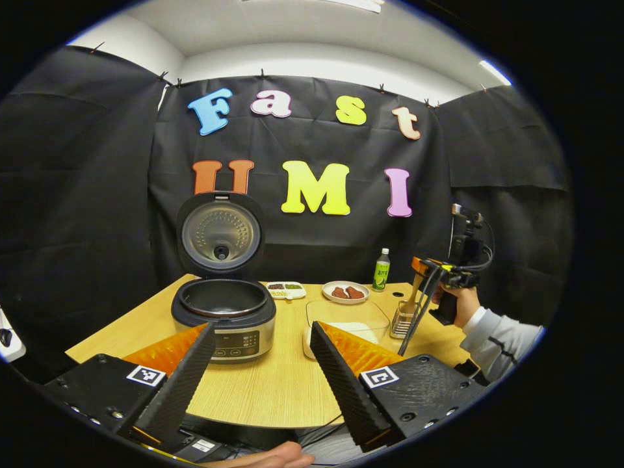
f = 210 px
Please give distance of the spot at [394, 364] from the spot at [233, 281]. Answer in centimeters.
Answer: about 48.2 cm
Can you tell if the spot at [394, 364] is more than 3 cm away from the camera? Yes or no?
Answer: yes
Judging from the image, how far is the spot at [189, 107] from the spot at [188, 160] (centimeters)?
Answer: about 38.9 cm
